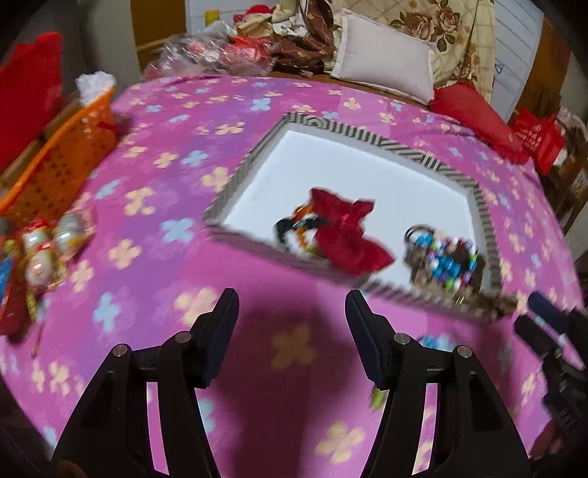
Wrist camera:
Q1. depth of point x=402, y=195
In inches, please. Number only.
A1. 10.9

Q2. the depth at point x=434, y=203? In inches, please. Number only.
A2. 10.8

Q3. Tell me the distance from the camera to point x=142, y=271. In inches, please. Number only.
A3. 7.8

Q4. Tell me the distance from the camera to point x=327, y=175. In inches, please. Number only.
A4. 11.1

